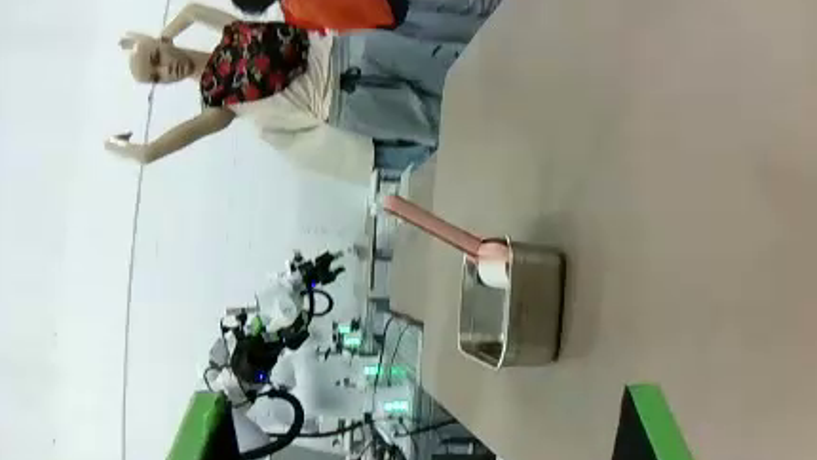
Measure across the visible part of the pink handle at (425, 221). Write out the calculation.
Physical size ≈ 10.9 cm
Opposite edges: (384, 199), (479, 250)
Size in pixels = √((479 − 384)² + (250 − 199)²) = 108 px
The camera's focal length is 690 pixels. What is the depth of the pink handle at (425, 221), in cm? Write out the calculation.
Distance = focal length × physical size / size in pixels = 690 × 10.9 / 108 = 69.6 cm
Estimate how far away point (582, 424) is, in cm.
55.7
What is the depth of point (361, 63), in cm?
196.0
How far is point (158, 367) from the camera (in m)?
4.559
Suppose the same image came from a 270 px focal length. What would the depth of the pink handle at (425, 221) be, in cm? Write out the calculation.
Distance = focal length × physical size / size in pixels = 270 × 10.9 / 108 = 27.2 cm
